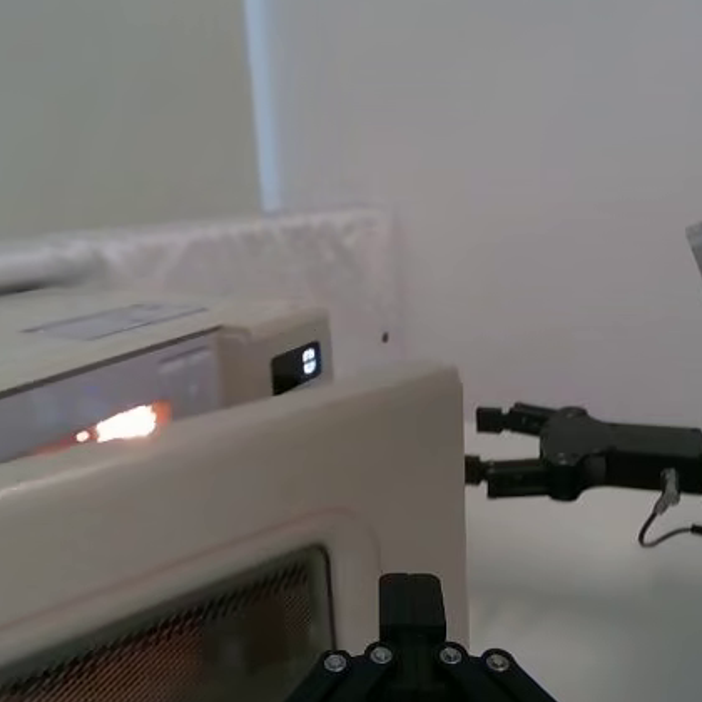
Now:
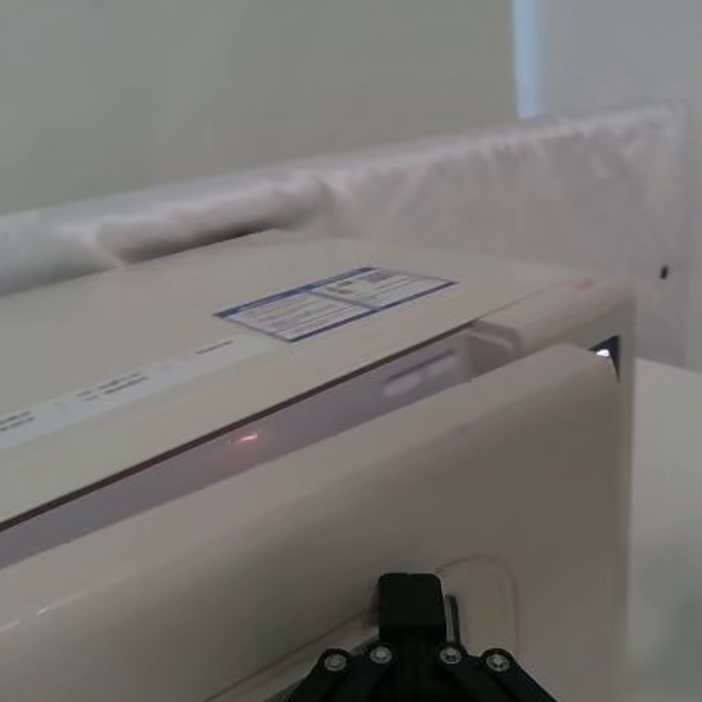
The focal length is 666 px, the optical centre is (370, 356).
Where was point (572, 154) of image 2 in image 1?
[305, 241]
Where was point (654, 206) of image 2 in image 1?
[373, 284]
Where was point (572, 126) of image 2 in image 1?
[304, 219]
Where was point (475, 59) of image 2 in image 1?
[224, 162]
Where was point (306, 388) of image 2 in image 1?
[107, 357]
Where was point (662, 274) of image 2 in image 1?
[384, 339]
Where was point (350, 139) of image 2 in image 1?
[115, 221]
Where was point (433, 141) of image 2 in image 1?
[190, 224]
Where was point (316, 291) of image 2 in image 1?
[102, 317]
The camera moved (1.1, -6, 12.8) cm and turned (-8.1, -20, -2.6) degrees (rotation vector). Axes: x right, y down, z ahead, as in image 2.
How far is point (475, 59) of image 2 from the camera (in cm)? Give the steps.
Same point in image 1: (224, 162)
Lens distortion: small
Corrected for the turn = (224, 162) rotated by (8.1, 20, 2.6) degrees = (470, 56)
Disparity in x = 470 - 475 = -5 px, too small to triangulate
Depth ~ 83.2 cm
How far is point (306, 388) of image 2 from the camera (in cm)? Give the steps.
Same point in image 1: (107, 357)
Lens distortion: small
Corrected for the turn = (107, 357) rotated by (8.1, 20, 2.6) degrees = (353, 258)
Disparity in y = 258 - 388 = -130 px
Pixels from centre = 258 - 356 = -98 px
Depth = (focal length * move down - pixels from centre * move ahead) / disparity = (666 * (-6) - (-98) * 12.8) / (-130) = (-3996 - (-1254.4)) / (-130) = -2741.6 / (-130) = 21.1 cm
